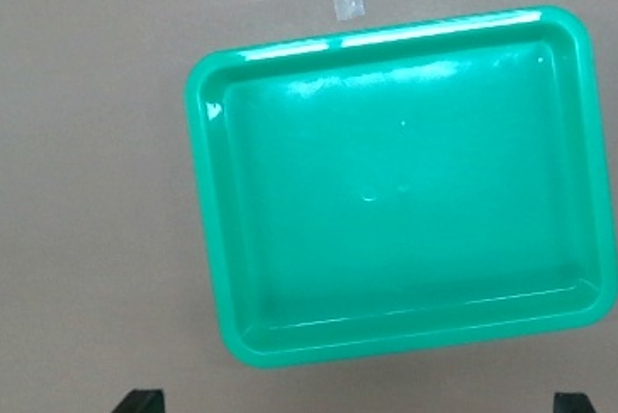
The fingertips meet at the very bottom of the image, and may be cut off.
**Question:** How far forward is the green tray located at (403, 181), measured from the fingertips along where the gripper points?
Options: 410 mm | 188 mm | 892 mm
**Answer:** 410 mm

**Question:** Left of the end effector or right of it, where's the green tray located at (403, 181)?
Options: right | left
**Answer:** right

